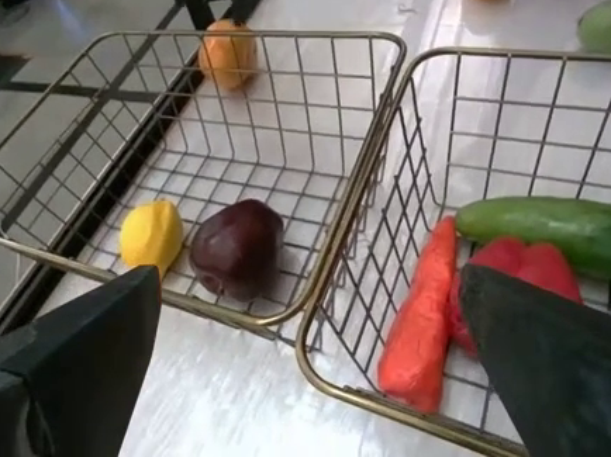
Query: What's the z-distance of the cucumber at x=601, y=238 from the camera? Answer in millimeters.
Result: 275 mm
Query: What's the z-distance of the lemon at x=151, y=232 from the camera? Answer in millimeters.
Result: 363 mm
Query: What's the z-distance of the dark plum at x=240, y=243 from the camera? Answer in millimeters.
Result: 321 mm
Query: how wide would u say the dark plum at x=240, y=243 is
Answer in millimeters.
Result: 64 mm
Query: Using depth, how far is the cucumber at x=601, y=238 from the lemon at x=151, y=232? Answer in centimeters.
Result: 30.9 cm
